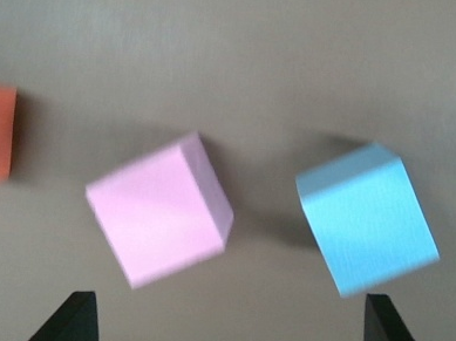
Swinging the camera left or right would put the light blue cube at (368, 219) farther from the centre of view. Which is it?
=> left
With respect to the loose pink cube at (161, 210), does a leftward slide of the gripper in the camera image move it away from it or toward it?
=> toward it
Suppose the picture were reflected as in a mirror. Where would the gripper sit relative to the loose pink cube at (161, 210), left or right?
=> left
